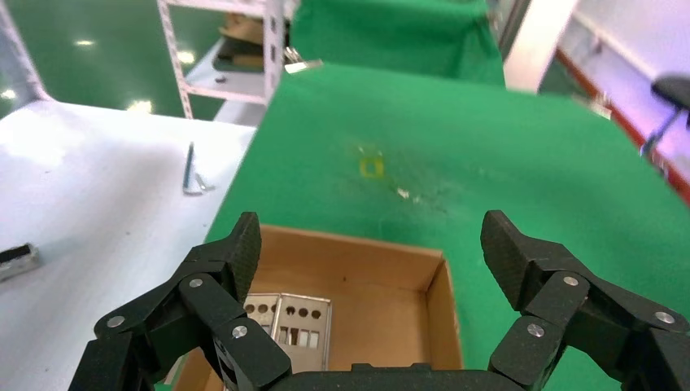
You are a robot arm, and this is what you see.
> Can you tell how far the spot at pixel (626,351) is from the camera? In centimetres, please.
9.6 cm
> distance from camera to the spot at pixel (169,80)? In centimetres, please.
210.4 cm
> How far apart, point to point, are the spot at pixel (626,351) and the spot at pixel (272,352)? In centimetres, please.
9.5 cm
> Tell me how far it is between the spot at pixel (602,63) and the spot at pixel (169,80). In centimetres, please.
309.3 cm
